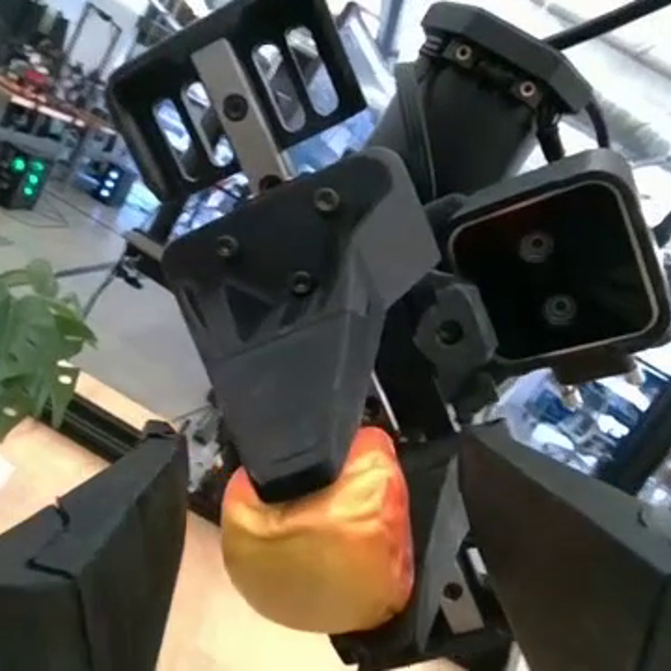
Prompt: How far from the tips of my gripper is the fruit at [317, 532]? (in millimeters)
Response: 25 mm

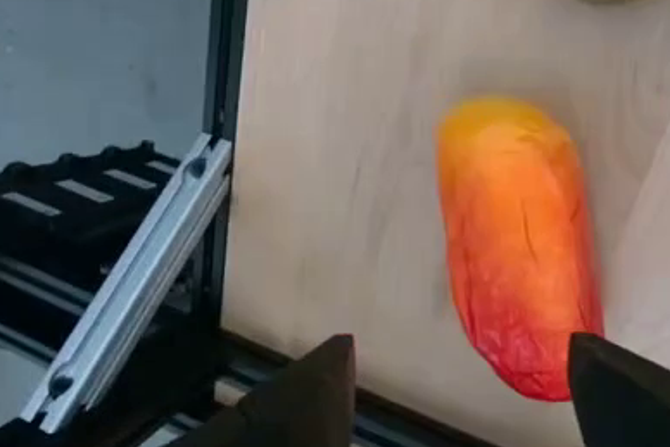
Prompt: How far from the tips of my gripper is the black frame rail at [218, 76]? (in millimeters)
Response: 213 mm

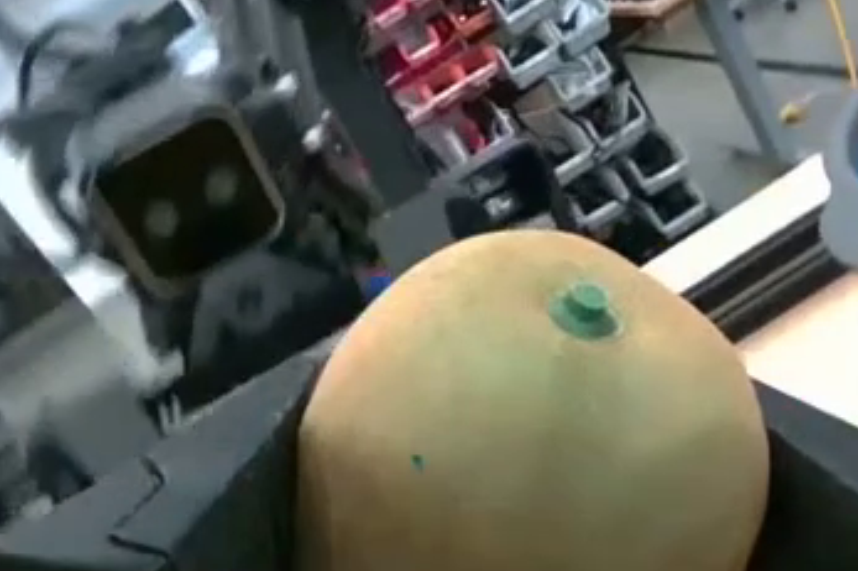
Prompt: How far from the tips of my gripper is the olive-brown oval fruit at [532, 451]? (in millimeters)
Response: 36 mm

